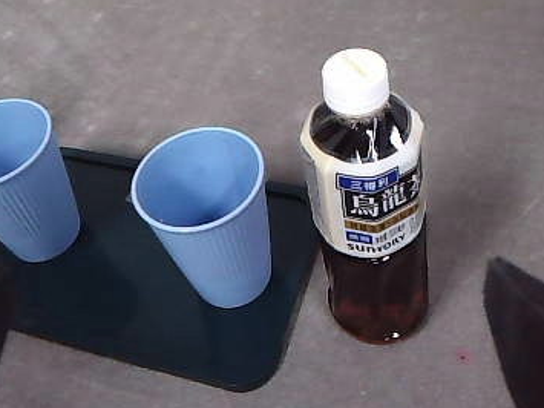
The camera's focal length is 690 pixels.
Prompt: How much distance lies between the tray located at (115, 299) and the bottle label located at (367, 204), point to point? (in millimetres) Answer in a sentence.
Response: Going straight from the tray located at (115, 299) to the bottle label located at (367, 204) covers 233 mm.

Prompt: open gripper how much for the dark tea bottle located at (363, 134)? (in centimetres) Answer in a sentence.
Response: The width of the dark tea bottle located at (363, 134) is 5.6 cm.

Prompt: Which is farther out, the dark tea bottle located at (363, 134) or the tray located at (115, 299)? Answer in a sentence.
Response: Of the dark tea bottle located at (363, 134) and the tray located at (115, 299), the one sitting further away is the tray.

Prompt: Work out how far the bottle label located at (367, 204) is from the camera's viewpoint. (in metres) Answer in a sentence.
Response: The estimated depth of the bottle label located at (367, 204) from the camera is 0.342 m.

